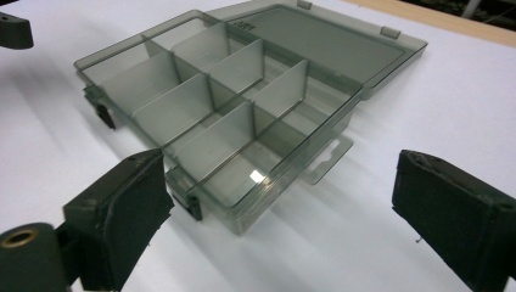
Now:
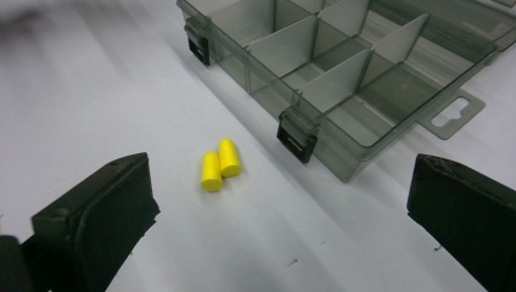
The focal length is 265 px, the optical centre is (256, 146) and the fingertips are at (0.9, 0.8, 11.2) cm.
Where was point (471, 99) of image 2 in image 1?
[341, 139]
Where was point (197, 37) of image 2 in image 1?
[95, 105]
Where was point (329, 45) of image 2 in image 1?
[226, 97]
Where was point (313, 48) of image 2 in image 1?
[212, 100]
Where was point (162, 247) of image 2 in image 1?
out of view
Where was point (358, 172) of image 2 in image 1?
[247, 224]
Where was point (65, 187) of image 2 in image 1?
out of view
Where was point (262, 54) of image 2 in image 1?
[151, 117]
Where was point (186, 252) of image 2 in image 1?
out of view
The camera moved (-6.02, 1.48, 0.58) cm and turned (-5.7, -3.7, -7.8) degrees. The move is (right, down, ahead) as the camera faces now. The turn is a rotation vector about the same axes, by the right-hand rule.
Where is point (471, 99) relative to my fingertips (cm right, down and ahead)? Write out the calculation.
In image 1: (341, 139)
Lens distortion: small
Without the rotation = (341, 139) rotated by (5.7, 3.7, 7.8) degrees = (363, 125)
Shift in x = 363 - 471 = -108 px
Pixels from centre = 363 - 256 = 107 px
Depth = (focal length × move right - pixels from centre × move ahead) / shift = (265 × (-6.02) - 107 × 0.58) / (-108) = (-1595.3 - 62.06) / (-108) = -1657.36 / (-108) = 15.3 cm
Right of the camera = (x - centre x) × depth / focal length = (471 - 256) × 15.3 / 265 = 12.4 cm
Down from the camera = (y - centre y) × depth / focal length = (99 - 146) × 15.3 / 265 = -2.7 cm
From the fingertips = (right, down, depth) - fingertips = (12.4, -2.7, 15.3) - (0.9, 0.8, 11.2) = (11.5, -3.5, 4.1) cm
Between the fingers? no
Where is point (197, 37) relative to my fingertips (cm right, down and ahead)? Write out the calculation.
In image 1: (95, 105)
Lens distortion: small
Without the rotation = (95, 105) rotated by (5.7, 3.7, 7.8) degrees = (123, 59)
Shift in x = 123 - 197 = -74 px
Pixels from centre = 123 - 256 = -133 px
Depth = (focal length × move right - pixels from centre × move ahead) / shift = (265 × (-6.02) - (-133) × 0.58) / (-74) = (-1595.3 - (-77.14)) / (-74) = -1518.16 / (-74) = 20.5 cm
Right of the camera = (x - centre x) × depth / focal length = (197 - 256) × 20.5 / 265 = -4.6 cm
Down from the camera = (y - centre y) × depth / focal length = (37 - 146) × 20.5 / 265 = -8.4 cm
From the fingertips = (right, down, depth) - fingertips = (-4.6, -8.4, 20.5) - (0.9, 0.8, 11.2) = (-5.5, -9.2, 9.3) cm
Between the fingers? no
